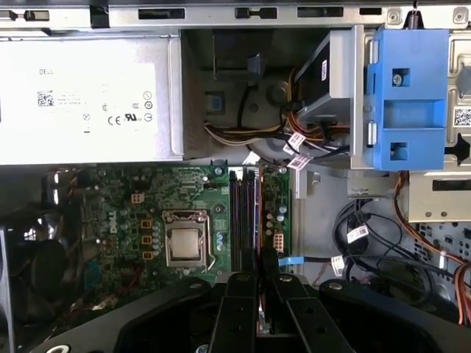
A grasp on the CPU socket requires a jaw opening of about 4.8 cm.
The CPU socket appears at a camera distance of 33.0 cm.
